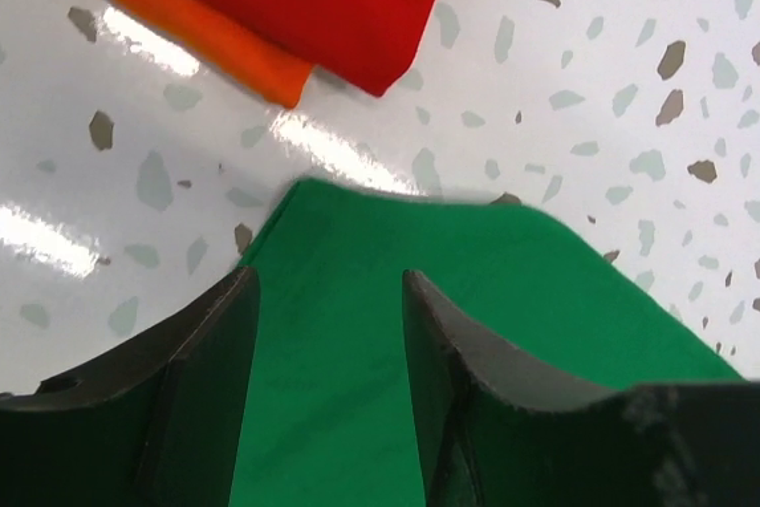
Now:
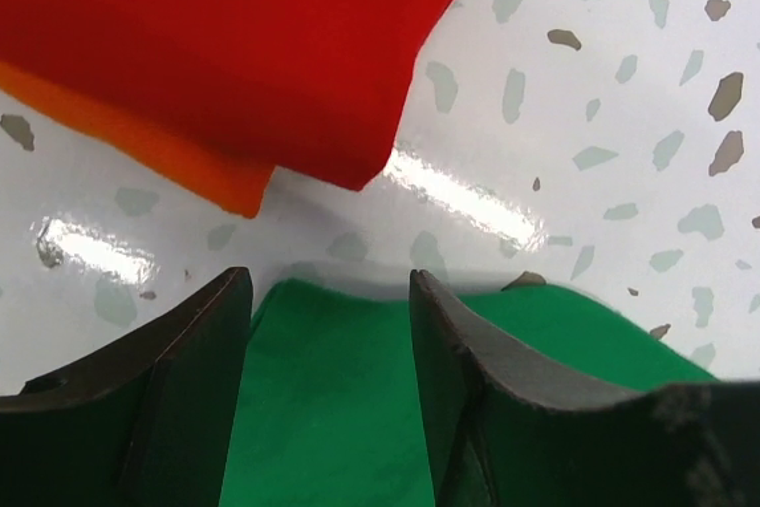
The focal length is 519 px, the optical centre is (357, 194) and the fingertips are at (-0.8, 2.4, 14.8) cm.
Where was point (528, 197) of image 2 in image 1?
[511, 128]
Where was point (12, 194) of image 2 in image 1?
[73, 80]
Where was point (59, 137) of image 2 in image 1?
[120, 30]
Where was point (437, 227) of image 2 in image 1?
[435, 146]
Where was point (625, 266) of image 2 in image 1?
[586, 196]
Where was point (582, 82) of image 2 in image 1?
[560, 35]
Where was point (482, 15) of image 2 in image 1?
out of view
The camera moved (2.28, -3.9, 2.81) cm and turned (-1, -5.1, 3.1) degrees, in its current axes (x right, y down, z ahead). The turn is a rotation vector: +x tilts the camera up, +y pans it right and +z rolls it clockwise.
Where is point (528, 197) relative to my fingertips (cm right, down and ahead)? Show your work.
Same point in image 1: (511, 128)
Lens distortion: small
Corrected for the turn = (511, 128) rotated by (1, 5.1, -3.1) degrees = (559, 107)
Shift in y = 107 − 197 = -90 px
Pixels from centre = 107 − 194 = -87 px
Depth = (focal length × move down − pixels from centre × move ahead) / shift = (519 × (-3.9) − (-87) × 2.81) / (-90) = (-2024.1 − (-244.47)) / (-90) = -1779.63 / (-90) = 19.8 cm
Right of the camera = (x − centre x) × depth / focal length = (528 − 357) × 19.8 / 519 = 6.5 cm
Down from the camera = (y − centre y) × depth / focal length = (197 − 194) × 19.8 / 519 = 0.1 cm
From the fingertips = (right, down, depth) − fingertips = (6.5, 0.1, 19.8) − (-0.8, 2.4, 14.8) = (7.3, -2.3, 5.0) cm
Would the fingertips close on that exact spot? no
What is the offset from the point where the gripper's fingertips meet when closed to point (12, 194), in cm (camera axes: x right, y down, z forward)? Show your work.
Same point in image 1: (73, 80)
Lens distortion: small
Corrected for the turn = (73, 80) rotated by (1, 5.1, -3.1) degrees = (124, 89)
Shift in x = 124 − 12 = 112 px
Pixels from centre = 124 − 357 = -233 px
Depth = (focal length × move right − pixels from centre × move ahead) / shift = (519 × 2.28 − (-233) × 2.81) / 112 = (1183.32 − (-654.73)) / 112 = 1838.05 / 112 = 16.4 cm
Right of the camera ≈ -11.1 cm
Down from the camera ≈ 0.0 cm
From the fingertips = (right, down, depth) − fingertips = (-11.1, 0.0, 16.4) − (-0.8, 2.4, 14.8) = (-10.3, -2.4, 1.6) cm
Would the fingertips close on that exact spot? no
